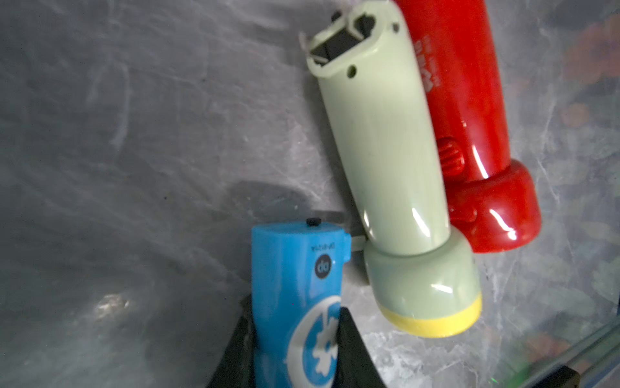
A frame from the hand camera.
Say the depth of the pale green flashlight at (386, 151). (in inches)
3 inches
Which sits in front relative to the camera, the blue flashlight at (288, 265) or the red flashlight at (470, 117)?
The blue flashlight
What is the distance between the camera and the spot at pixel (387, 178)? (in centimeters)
8 centimeters
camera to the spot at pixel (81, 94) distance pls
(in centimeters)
7 centimeters
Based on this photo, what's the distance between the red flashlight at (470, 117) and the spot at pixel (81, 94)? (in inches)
6 inches
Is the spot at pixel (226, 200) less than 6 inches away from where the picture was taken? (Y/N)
Y
